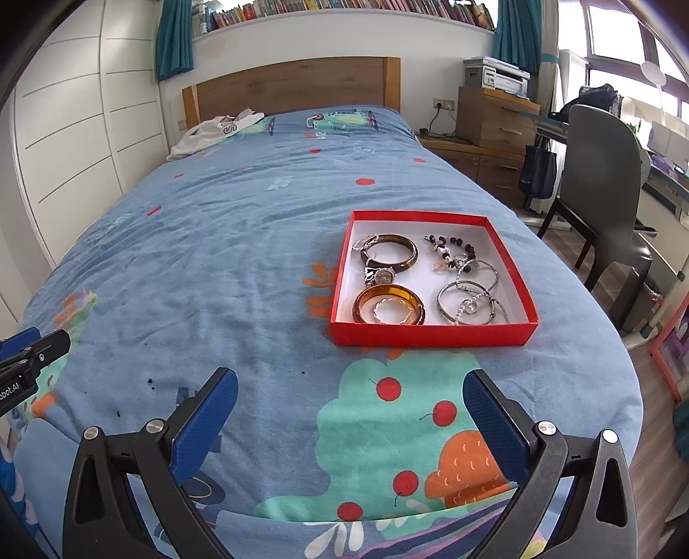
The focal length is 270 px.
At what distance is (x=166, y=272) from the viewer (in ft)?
1.131

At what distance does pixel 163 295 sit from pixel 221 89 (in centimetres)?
186.5

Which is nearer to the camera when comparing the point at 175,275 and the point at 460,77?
the point at 175,275

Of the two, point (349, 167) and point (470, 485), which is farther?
point (349, 167)

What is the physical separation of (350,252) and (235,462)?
282 millimetres

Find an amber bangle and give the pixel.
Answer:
(389, 304)

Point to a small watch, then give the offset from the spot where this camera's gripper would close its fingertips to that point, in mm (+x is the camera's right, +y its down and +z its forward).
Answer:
(380, 275), offset (33, -57, 174)

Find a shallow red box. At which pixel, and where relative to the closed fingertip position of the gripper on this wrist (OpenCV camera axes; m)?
(431,336), offset (0.072, 0.002, 0.101)

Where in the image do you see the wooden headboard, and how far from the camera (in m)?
[293, 84], 1.348 m

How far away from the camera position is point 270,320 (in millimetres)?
270

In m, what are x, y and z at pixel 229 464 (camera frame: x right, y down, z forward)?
(-0.100, 0.141, 0.168)

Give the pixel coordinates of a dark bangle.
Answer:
[391,253]

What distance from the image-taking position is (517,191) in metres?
1.571

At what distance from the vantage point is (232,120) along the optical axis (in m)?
1.240

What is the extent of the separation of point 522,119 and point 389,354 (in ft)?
6.275

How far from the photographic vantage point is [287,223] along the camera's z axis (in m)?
0.419

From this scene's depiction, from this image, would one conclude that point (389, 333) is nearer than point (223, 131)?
Yes

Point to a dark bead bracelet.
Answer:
[450,247]

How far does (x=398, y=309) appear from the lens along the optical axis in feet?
0.932

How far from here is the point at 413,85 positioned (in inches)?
55.73

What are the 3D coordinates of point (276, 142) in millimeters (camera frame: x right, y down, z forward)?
(-328, -666, 1003)

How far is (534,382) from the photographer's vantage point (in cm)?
19.2

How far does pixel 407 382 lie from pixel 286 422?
0.350ft
